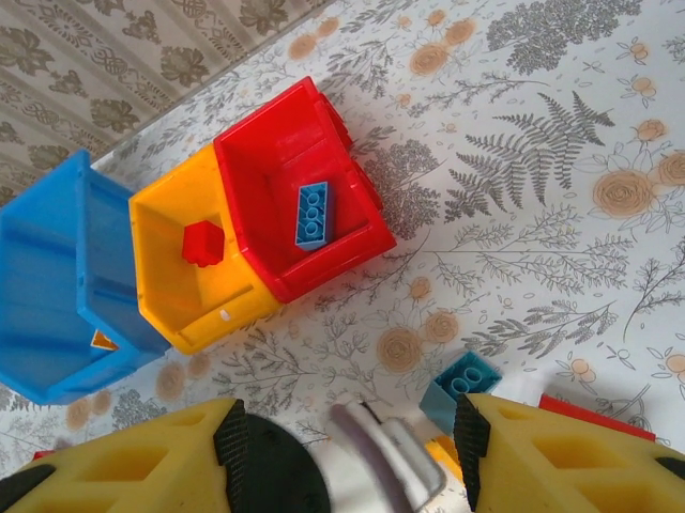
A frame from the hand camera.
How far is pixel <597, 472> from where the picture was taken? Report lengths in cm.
5.9 centimetres.
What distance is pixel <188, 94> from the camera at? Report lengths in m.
0.624 metres.
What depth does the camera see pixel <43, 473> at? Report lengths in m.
0.061 metres.
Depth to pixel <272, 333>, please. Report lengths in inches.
16.4 inches.
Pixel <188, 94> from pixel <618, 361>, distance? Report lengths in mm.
628 millimetres.
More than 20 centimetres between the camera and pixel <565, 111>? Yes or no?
Yes.
